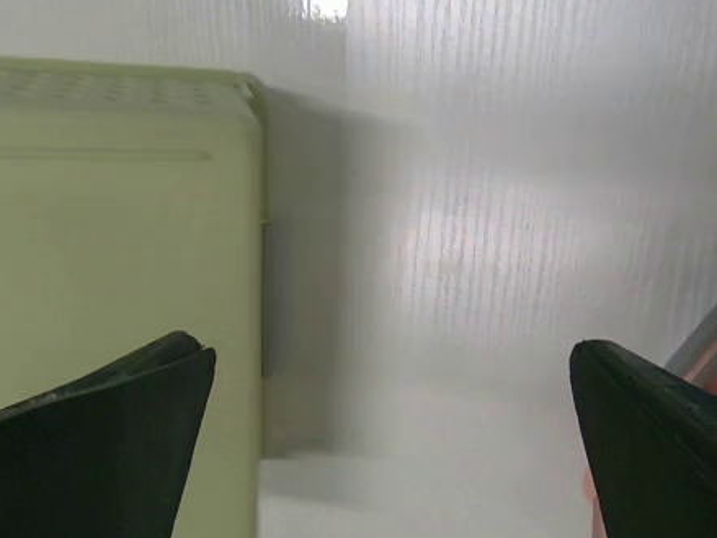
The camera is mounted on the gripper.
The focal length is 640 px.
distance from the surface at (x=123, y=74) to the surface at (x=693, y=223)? ~25.6 centimetres.
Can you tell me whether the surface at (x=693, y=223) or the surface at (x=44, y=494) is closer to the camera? The surface at (x=44, y=494).
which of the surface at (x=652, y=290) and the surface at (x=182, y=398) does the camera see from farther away The surface at (x=652, y=290).
